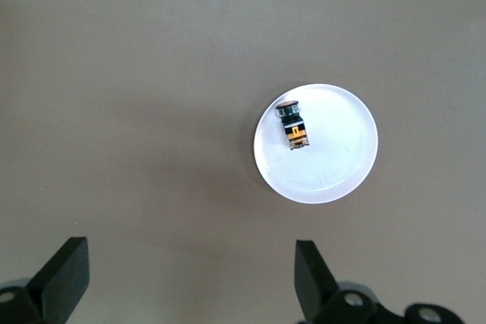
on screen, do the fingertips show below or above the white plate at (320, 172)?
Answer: below
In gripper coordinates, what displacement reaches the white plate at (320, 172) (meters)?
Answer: 0.175m right, 0.069m down and 0.386m forward
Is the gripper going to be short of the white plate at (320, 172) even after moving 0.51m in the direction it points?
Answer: no
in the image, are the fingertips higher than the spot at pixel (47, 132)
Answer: no
